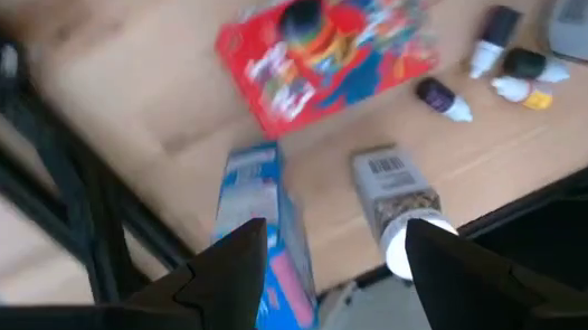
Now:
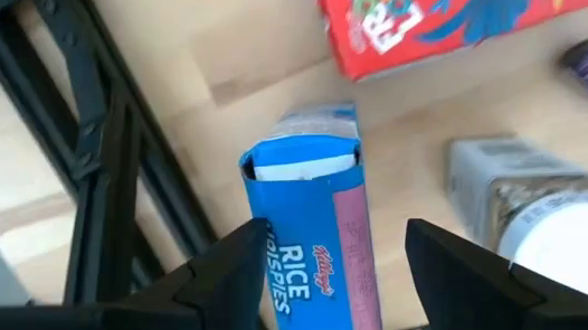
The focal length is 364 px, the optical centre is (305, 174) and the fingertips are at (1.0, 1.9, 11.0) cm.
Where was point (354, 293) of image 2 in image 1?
[294, 303]
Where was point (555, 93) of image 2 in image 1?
[417, 111]
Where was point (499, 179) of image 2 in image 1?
[377, 200]
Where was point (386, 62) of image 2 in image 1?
[294, 124]
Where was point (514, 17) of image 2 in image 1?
[373, 87]
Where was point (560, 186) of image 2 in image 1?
[411, 200]
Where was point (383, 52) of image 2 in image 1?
[292, 118]
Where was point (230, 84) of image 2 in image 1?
[178, 138]
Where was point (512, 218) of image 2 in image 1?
[384, 228]
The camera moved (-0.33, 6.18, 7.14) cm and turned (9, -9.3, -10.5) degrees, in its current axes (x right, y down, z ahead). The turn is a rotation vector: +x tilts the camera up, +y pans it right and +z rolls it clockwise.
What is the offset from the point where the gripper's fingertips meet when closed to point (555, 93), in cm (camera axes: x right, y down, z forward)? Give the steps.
In image 1: (417, 111)
Lens distortion: small
With the camera's turn undone = (417, 111) rotated by (-9, 9.3, 10.5) degrees = (489, 195)
Parallax in y = 195 - 93 = 102 px
Pixels from centre = 195 - 174 = 21 px
Depth = (focal length × move down - pixels from centre × move ahead) / parallax = (364 × 6.18 - 21 × 7.14) / 102 = (2249.52 - 149.94) / 102 = 2099.58 / 102 = 20.6 cm
Right of the camera ≈ 14.3 cm
Down from the camera ≈ -4.7 cm
Offset = (right, down, depth) - fingertips = (14.3, -4.7, 20.6) - (1.0, 1.9, 11.0) = (13.3, -6.6, 9.6) cm
If I closed now, would that point be between the fingertips? no
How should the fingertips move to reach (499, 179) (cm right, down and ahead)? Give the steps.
In image 1: (377, 200)
Lens distortion: small
With the camera's turn undone = (377, 200) rotated by (-9, 9.3, 10.5) degrees = (432, 281)
Parallax in y = 281 - 179 = 102 px
Pixels from centre = 281 - 174 = 107 px
Depth = (focal length × move down - pixels from centre × move ahead) / parallax = (364 × 6.18 - 107 × 7.14) / 102 = (2249.52 - 763.98) / 102 = 1485.54 / 102 = 14.6 cm
Right of the camera = (x - centre x) × depth / focal length = (499 - 305) × 14.6 / 364 = 7.8 cm
Down from the camera = (y - centre y) × depth / focal length = (179 - 174) × 14.6 / 364 = 0.2 cm
Offset = (right, down, depth) - fingertips = (7.8, 0.2, 14.6) - (1.0, 1.9, 11.0) = (6.8, -1.7, 3.6) cm
If I closed now, would that point be between the fingertips? no
